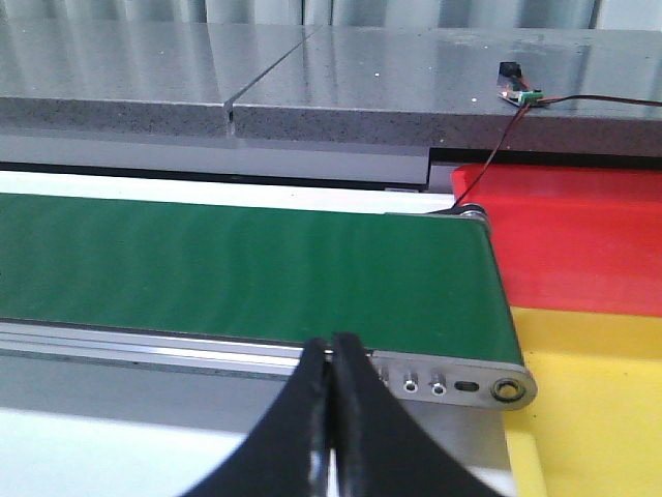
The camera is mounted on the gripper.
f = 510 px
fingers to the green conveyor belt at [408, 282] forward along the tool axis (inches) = 7.2
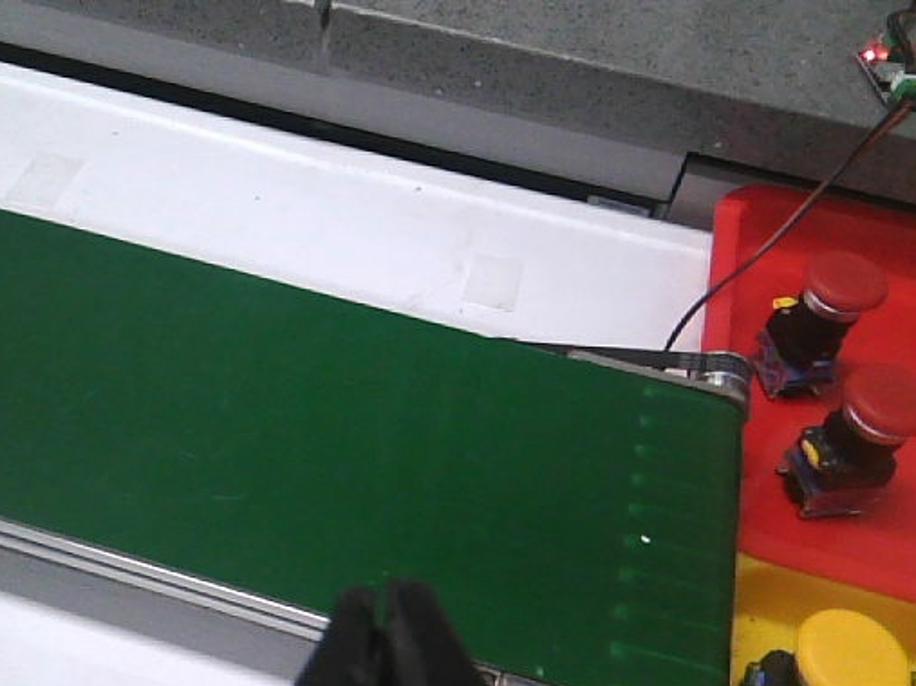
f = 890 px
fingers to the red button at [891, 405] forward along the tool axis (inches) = 9.9
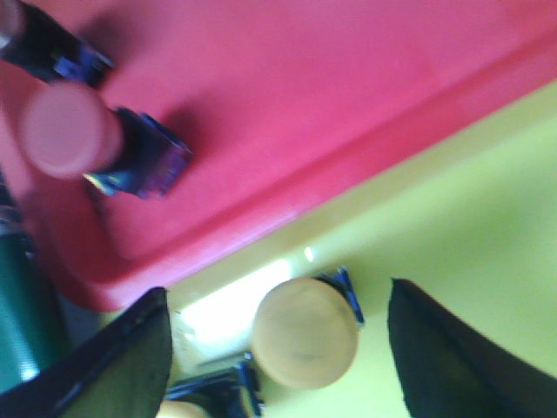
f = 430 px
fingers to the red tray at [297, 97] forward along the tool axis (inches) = 5.4
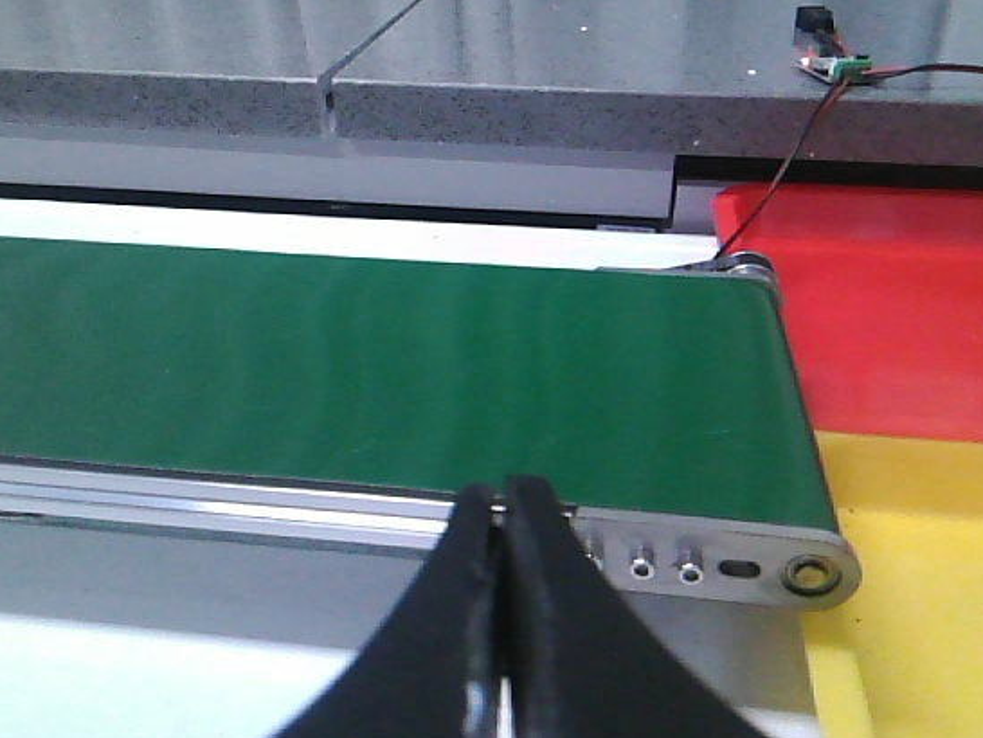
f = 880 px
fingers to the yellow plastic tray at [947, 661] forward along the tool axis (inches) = 5.4
